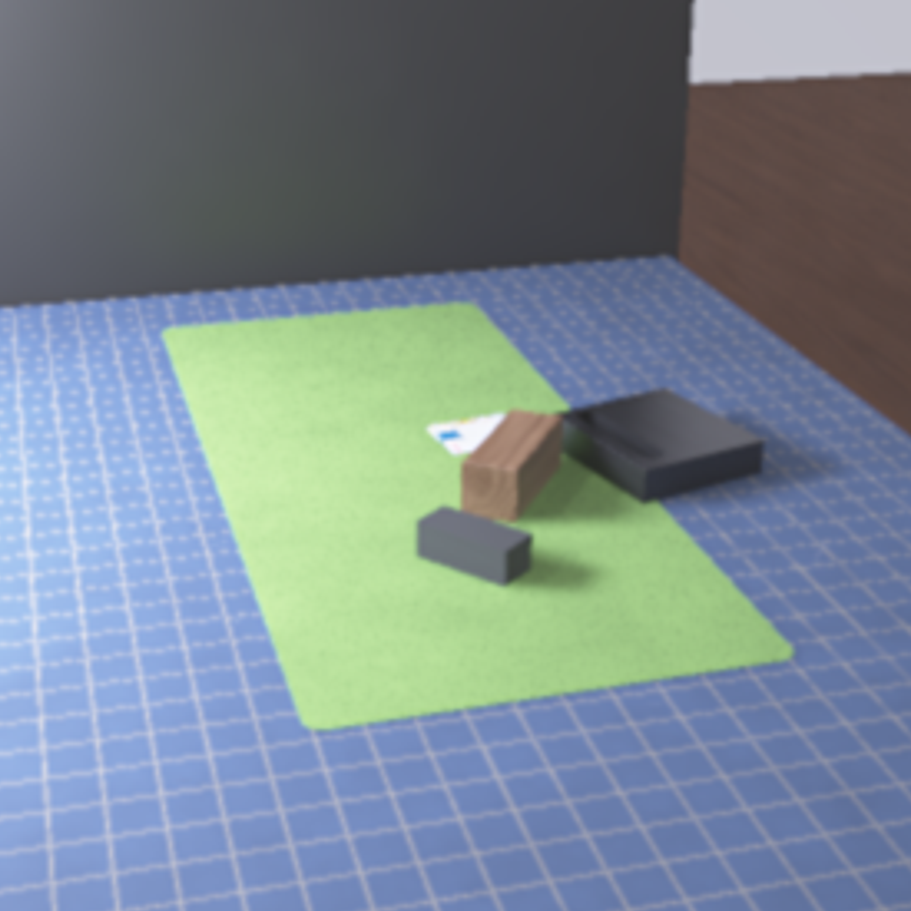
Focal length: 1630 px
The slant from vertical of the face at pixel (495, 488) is 0°.
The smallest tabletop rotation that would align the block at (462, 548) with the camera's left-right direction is 36°.
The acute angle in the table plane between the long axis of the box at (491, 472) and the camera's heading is 21°.
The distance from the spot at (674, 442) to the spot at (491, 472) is 15.5 cm.
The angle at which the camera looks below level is 24°.
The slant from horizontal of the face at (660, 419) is 0°.
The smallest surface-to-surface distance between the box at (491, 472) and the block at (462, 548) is 4.0 cm.
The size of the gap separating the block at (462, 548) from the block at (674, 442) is 12.9 cm.
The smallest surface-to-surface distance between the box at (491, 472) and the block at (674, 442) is 1.4 cm.
